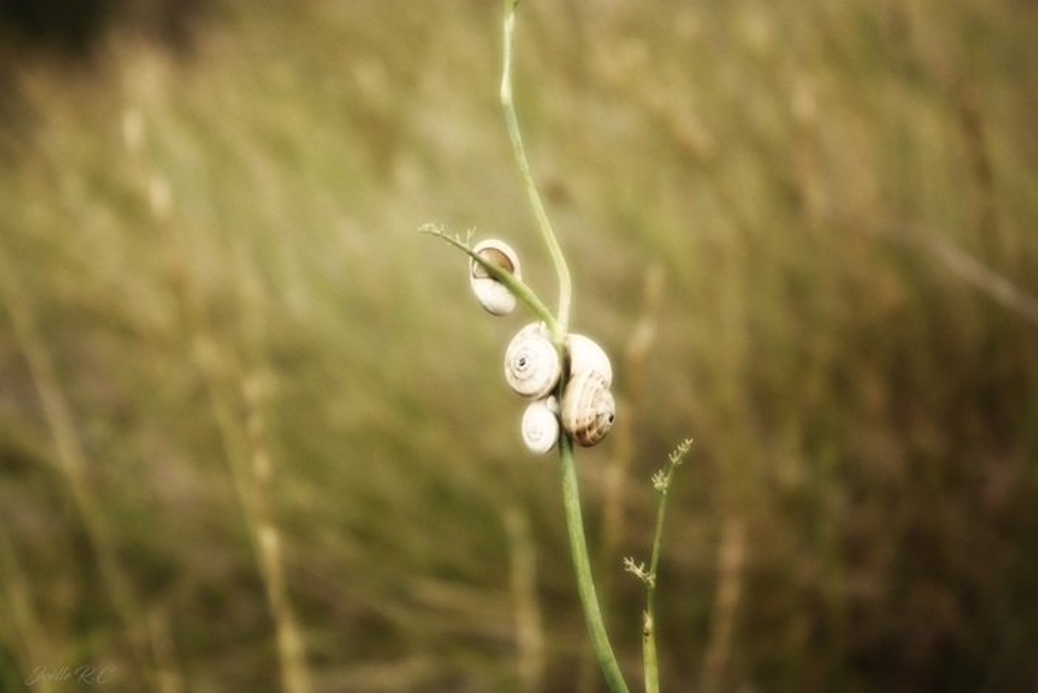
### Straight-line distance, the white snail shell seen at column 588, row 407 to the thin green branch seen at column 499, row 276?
3.1 centimetres

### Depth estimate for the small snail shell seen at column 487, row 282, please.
23.7 centimetres

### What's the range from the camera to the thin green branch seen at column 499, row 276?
22.9 centimetres

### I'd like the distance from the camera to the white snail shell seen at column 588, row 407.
23.9 centimetres

